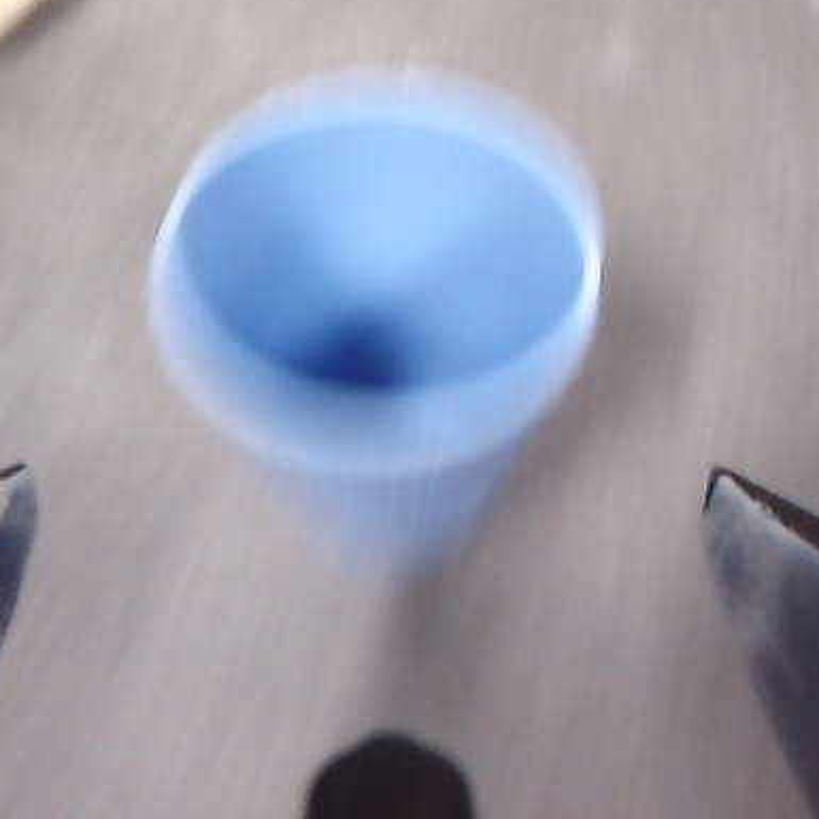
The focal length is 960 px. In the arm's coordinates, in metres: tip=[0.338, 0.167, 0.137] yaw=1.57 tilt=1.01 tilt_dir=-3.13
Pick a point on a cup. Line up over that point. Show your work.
Cup: pixel (379, 264)
Going straight down, the gripper lands at: (375, 712)
Error right in the image ≈ 0.001 m
Error up in the image ≈ 0.082 m
Image right, in the arm's axes = (cos(yaw), sin(yaw)) = (cos(1.57), sin(1.57)) = (0.001, 1.000)
Image up, in the arm's axes = (-sin(yaw), cos(yaw)) = (-1.000, 0.001)
Move = error right × image right + error up × image up = 0.001 × (0.001, 1.000) + 0.082 × (-1.000, 0.001) = (-0.082, 0.001) m
Target = tip + move = (0.338, 0.167) + (-0.082, 0.001) = (0.256, 0.168) m
Distance to move = √((-0.082)² + 0.001²) = 0.082 m
Already lined up (within 0.02 m)? 0.082 ≥ 0.02, so no
